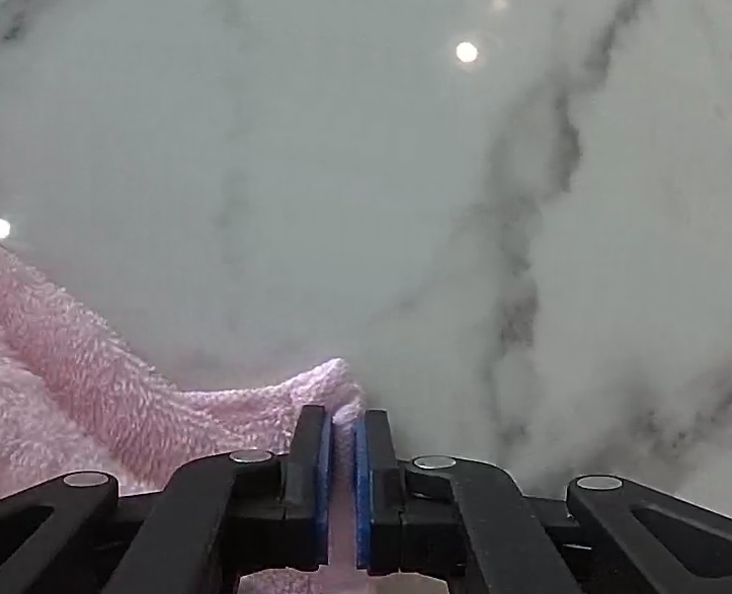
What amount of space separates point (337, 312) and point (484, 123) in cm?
6.4

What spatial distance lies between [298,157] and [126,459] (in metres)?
0.085

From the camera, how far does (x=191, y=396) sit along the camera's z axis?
0.155 meters

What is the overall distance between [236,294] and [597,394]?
94 mm

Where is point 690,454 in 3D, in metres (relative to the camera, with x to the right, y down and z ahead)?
(0.088, 0.044, 0.189)

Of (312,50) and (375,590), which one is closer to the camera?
(375,590)

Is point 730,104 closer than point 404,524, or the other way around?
point 404,524

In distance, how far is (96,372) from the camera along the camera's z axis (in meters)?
0.147

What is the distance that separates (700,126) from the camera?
0.205 m

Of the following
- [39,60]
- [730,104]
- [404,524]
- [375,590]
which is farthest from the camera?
[730,104]

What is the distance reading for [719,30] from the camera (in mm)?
213

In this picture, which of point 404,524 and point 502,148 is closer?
point 404,524

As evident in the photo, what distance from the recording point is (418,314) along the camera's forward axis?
0.184m

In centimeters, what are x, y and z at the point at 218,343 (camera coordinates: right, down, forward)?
(-3.5, 1.1, 17.6)

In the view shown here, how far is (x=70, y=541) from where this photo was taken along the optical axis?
0.075 meters

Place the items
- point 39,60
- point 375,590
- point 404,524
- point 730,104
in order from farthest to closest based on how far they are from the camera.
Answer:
1. point 730,104
2. point 39,60
3. point 375,590
4. point 404,524

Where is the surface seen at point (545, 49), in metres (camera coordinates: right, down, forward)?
(0.051, -0.069, 0.202)

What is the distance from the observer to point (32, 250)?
0.173 meters

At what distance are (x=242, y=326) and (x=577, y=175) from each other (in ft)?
0.317

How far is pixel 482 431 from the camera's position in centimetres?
18.2

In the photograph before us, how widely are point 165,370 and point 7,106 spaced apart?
0.265 ft

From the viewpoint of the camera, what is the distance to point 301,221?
0.603ft

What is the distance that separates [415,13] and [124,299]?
0.356ft
